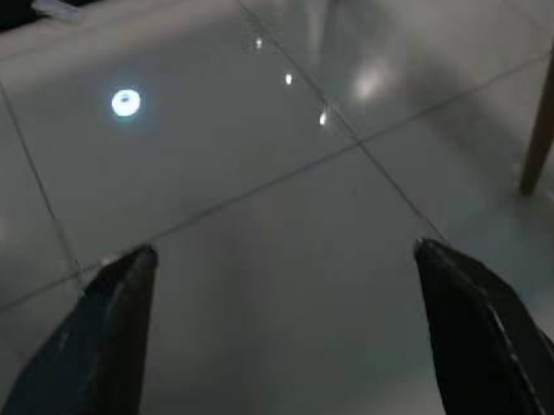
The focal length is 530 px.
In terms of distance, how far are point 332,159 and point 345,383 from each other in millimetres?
397

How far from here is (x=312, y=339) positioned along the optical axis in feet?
2.675

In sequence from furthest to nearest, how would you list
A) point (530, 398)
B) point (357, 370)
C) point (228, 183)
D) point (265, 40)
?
point (265, 40) → point (228, 183) → point (357, 370) → point (530, 398)

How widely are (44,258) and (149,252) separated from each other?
2.716 ft

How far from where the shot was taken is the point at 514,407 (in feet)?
0.248

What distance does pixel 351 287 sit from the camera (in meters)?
0.854

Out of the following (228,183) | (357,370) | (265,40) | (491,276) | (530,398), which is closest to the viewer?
(530,398)

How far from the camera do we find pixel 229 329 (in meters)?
0.814

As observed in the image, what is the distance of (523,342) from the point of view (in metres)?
0.080

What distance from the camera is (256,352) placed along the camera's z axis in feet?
2.636

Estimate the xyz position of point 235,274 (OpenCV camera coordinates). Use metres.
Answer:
(-0.065, 0.106, 0.854)

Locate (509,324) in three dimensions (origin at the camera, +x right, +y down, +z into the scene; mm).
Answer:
(35, 18, 83)

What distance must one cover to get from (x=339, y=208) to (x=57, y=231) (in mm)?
482

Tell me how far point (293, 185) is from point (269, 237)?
0.375 ft

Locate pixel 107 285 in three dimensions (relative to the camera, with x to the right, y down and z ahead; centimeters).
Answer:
(-2.9, 1.4, 9.2)

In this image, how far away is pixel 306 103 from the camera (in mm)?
1071

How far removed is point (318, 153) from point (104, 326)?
0.932 metres

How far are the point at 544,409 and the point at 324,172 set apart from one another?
908mm

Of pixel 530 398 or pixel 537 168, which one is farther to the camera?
pixel 537 168

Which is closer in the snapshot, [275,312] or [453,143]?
[275,312]

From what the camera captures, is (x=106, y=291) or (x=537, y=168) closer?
(x=106, y=291)

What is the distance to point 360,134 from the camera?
40.54 inches

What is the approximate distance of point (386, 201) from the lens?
0.943 metres
